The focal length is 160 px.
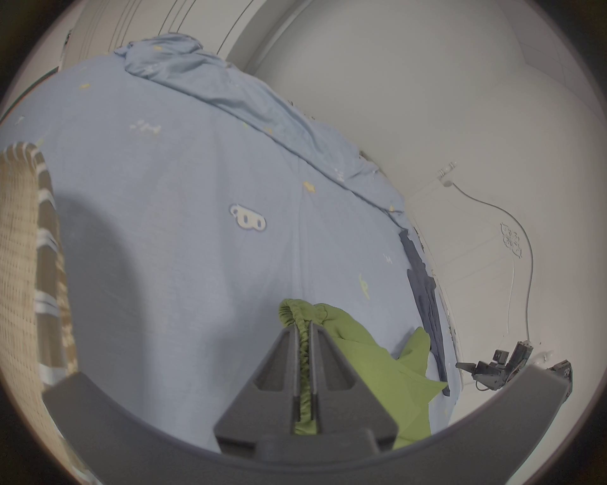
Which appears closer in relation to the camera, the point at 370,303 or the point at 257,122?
the point at 370,303

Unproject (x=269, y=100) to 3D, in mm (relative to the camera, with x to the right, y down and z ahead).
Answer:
(-95, -400, 363)

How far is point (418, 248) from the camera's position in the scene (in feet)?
2.892

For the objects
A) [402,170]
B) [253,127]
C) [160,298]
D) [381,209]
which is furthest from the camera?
[402,170]

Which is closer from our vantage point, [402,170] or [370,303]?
[370,303]

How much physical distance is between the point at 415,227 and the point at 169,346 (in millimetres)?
1384

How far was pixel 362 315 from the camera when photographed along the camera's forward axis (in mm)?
259

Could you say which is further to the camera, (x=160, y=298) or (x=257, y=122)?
(x=257, y=122)

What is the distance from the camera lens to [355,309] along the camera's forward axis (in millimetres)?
256

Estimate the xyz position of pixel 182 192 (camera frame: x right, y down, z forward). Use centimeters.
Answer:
(-14.3, -5.9, 16.1)

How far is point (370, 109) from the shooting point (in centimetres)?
107.8

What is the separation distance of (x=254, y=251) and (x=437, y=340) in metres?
0.682

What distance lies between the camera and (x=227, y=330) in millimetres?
130

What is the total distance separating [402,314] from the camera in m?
0.358

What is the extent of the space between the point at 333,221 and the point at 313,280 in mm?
163

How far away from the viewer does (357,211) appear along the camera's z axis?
1.523 feet

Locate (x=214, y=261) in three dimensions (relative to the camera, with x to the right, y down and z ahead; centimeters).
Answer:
(-9.1, 1.9, 15.4)

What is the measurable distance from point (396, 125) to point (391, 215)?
1136 mm

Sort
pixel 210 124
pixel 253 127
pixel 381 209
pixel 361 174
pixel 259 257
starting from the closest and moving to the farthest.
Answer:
pixel 259 257, pixel 210 124, pixel 253 127, pixel 361 174, pixel 381 209

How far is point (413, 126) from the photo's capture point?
3.774 ft

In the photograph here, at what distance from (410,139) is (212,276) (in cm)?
191.3

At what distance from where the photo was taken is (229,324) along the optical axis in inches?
5.31

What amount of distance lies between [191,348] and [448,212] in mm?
1375
